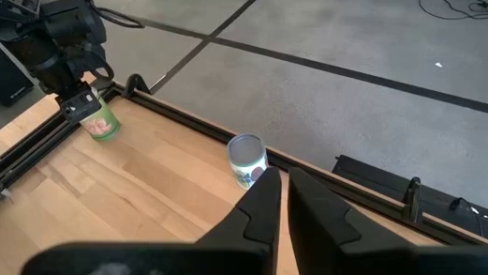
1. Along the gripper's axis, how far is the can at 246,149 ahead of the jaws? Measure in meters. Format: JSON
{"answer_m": 0.360}
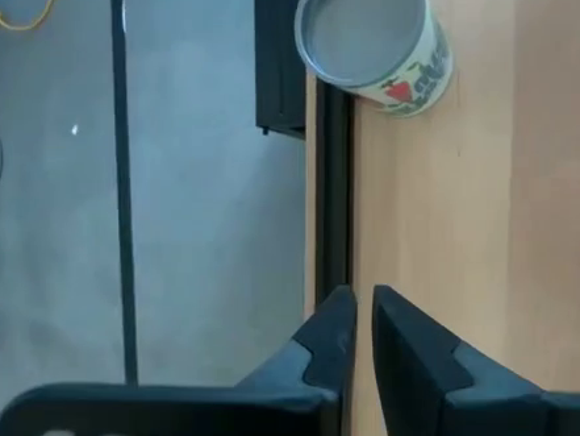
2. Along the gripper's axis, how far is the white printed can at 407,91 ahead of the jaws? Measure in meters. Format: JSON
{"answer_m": 0.140}
